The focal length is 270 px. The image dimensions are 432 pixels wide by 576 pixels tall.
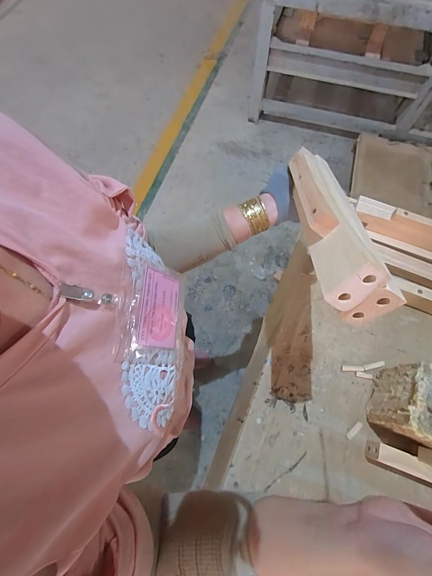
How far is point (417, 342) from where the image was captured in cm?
57.6

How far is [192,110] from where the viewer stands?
214.7cm

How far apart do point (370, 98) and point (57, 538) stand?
270.9 centimetres

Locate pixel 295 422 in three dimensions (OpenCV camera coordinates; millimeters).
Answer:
(151, 255, 511)

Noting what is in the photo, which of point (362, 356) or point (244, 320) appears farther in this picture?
point (244, 320)

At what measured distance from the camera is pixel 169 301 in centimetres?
29.2

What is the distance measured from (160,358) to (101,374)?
65 millimetres

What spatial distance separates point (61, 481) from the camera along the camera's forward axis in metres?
0.178

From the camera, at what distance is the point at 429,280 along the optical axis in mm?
599

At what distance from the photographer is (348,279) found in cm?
21.8

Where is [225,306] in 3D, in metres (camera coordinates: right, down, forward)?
(0.054, 0.105, 1.492)

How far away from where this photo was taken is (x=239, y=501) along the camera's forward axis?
25.8 cm

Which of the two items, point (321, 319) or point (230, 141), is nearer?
point (321, 319)

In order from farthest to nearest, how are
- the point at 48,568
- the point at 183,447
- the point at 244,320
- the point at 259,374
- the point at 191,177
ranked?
the point at 191,177
the point at 244,320
the point at 183,447
the point at 259,374
the point at 48,568

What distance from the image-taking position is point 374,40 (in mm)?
1608

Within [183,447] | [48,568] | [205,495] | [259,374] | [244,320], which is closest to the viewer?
[48,568]

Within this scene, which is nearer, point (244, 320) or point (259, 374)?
point (259, 374)

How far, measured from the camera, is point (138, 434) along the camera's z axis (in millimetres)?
230

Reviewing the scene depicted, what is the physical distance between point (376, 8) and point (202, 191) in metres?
1.248

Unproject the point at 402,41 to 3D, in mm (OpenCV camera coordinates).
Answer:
(1123, -1486, 1621)

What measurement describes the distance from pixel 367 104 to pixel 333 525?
263.8 cm

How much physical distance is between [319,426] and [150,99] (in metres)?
2.719

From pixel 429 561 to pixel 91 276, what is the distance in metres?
0.289
